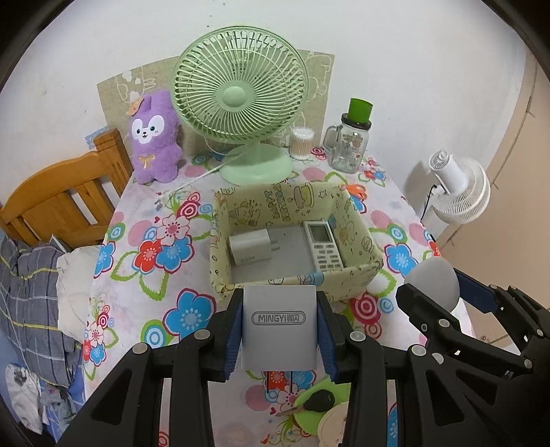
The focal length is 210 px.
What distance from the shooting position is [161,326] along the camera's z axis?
0.258 meters

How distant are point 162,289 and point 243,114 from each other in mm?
299

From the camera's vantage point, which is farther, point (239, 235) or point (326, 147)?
point (326, 147)

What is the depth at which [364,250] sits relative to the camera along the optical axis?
260 mm

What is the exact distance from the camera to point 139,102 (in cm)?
33.3

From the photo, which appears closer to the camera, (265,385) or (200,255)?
(265,385)

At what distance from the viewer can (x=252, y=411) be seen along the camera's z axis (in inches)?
7.91

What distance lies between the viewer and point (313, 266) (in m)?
0.310

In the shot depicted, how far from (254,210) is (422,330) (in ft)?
0.904

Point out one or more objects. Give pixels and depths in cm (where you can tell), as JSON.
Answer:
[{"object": "white plug adapter", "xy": [250, 248], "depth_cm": 29.5}, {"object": "glass jar mug", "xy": [350, 144]}, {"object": "purple plush toy", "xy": [153, 137], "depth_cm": 36.7}, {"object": "white MINGYI charger block", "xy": [279, 321], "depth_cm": 10.0}, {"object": "green desk fan", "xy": [240, 100], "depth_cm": 25.3}, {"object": "white remote control", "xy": [323, 246], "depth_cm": 32.4}]

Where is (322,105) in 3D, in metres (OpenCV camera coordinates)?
(0.120, -0.365, 0.476)

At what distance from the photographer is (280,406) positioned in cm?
20.7

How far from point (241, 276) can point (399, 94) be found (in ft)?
2.224

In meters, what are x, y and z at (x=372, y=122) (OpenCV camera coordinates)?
(0.295, -0.368, 0.535)

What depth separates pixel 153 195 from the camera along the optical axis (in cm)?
42.1

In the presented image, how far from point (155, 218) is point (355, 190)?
443 mm

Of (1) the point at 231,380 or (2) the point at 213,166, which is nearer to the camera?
(1) the point at 231,380

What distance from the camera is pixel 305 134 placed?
0.466 m
